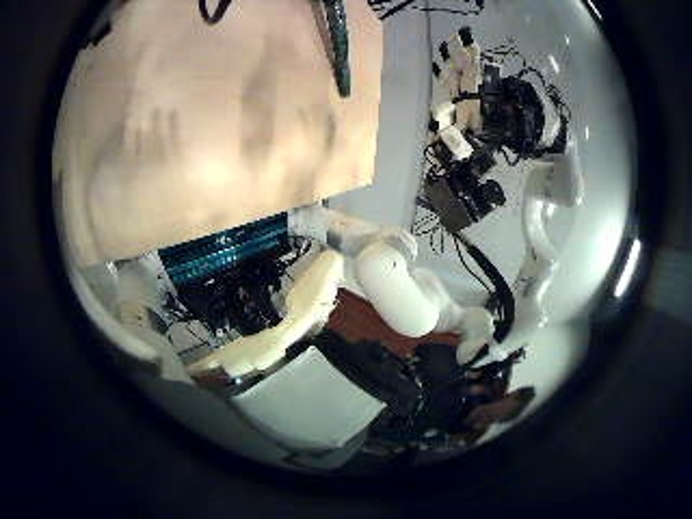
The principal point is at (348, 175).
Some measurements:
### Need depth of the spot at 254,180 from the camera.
0.288m

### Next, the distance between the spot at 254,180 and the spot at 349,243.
0.240m

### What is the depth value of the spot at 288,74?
0.299m

